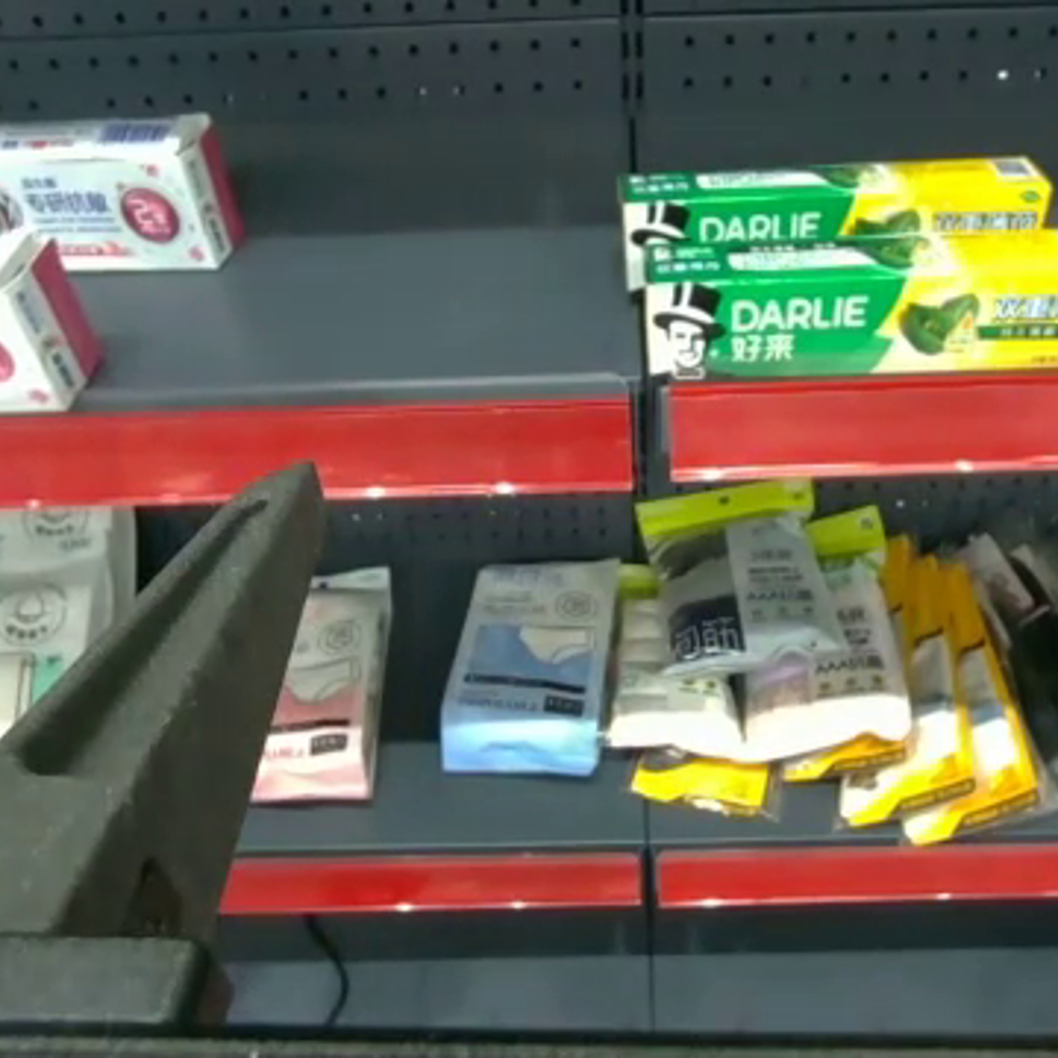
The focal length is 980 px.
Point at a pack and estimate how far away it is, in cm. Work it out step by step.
Position in the image: (524, 695)
Edge pixels: (458, 659), (607, 672)
Span in pixels = sqrt((607 - 458)**2 + (672 - 659)**2) = 150 px
Real span ~ 11.9 cm
Depth = focal length * real span / span in pixels = 980 * 11.9 / 150 = 77.7 cm
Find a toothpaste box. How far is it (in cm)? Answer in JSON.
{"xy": [113, 186], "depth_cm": 46.4}
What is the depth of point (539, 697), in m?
0.748
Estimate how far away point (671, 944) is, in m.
1.026
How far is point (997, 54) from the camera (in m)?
0.611
